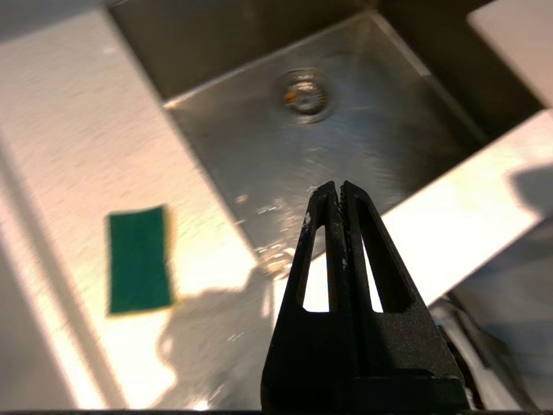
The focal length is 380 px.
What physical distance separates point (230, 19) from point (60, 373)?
0.538 metres

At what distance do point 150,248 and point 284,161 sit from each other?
32.1 centimetres

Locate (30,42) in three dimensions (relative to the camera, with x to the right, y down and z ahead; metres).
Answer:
(-0.300, -0.201, 0.479)

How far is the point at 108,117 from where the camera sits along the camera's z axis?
17.53 inches

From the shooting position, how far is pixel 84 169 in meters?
0.420

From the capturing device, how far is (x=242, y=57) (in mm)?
680

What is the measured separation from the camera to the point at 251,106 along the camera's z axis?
0.681 m

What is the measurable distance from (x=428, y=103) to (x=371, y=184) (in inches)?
8.22

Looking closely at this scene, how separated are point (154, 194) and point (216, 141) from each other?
0.268 metres

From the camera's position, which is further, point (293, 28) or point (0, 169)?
point (293, 28)

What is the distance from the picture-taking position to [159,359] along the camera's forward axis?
33.7cm

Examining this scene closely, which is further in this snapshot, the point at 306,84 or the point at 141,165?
the point at 306,84

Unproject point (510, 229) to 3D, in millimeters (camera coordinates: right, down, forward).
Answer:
(256, 24, 385)

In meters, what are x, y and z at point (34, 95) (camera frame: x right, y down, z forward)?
(-0.278, -0.129, 0.452)

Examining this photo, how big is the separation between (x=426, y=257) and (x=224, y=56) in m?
0.493

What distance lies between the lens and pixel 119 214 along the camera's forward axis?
15.69 inches

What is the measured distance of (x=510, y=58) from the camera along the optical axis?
0.495 metres

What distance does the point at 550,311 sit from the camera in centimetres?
71.4

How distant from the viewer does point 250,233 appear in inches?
23.57

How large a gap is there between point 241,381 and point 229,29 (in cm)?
53.7

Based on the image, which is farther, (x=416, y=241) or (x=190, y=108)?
(x=190, y=108)
